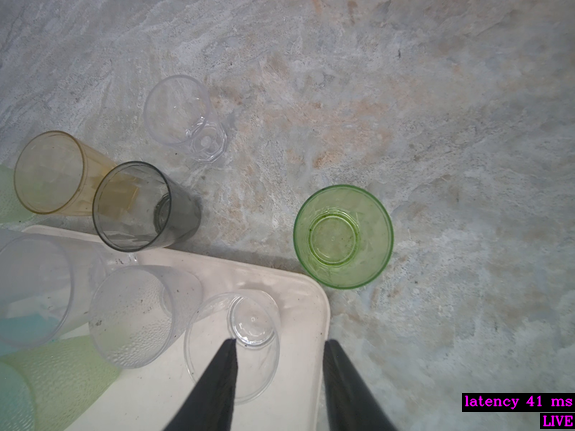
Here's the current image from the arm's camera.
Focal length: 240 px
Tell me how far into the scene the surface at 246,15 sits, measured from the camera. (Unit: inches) Approximately 12.0 inches.
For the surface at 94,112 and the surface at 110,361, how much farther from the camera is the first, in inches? Approximately 4.9 inches.
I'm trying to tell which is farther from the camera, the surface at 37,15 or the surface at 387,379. The surface at 37,15.
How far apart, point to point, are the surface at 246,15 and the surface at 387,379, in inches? Approximately 16.6 inches.
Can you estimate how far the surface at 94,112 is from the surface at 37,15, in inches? Approximately 7.2 inches.
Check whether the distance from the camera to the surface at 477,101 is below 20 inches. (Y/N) Y.
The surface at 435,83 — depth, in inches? Approximately 10.7 inches.
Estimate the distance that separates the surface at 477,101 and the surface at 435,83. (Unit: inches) Approximately 1.8 inches.
